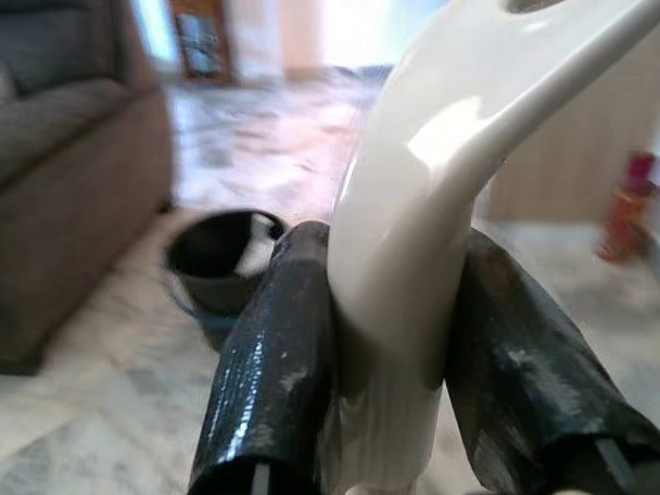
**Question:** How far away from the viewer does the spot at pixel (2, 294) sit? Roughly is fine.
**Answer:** about 84 centimeters

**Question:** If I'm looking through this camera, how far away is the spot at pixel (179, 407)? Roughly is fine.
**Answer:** about 89 centimeters

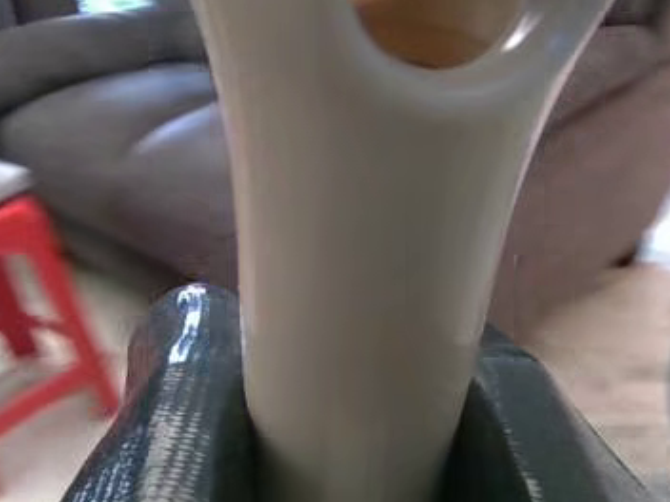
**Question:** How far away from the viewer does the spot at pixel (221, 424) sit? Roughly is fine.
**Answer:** about 7 centimeters

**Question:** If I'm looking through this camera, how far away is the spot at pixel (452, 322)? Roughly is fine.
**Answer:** about 6 centimeters

